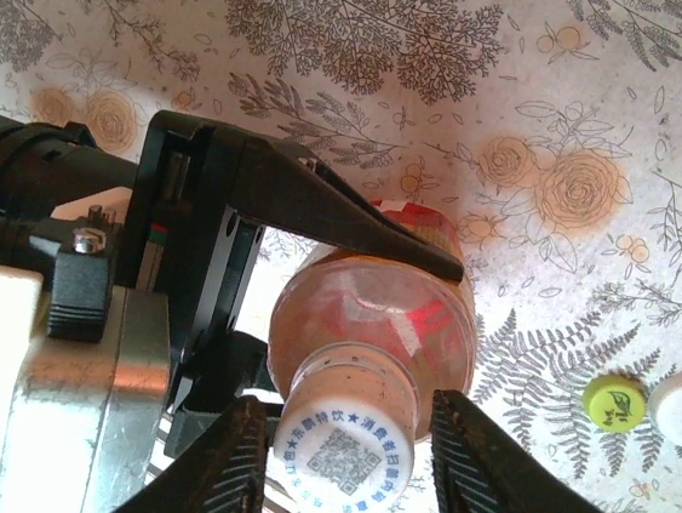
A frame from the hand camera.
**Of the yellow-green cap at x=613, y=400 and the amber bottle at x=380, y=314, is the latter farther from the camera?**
Nope.

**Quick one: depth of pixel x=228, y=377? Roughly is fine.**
17 cm.

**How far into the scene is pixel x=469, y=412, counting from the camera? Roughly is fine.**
8 cm.

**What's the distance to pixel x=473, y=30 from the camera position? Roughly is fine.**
25 cm.

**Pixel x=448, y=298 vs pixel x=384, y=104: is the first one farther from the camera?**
Nope.

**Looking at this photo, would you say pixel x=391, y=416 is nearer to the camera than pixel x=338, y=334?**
Yep.

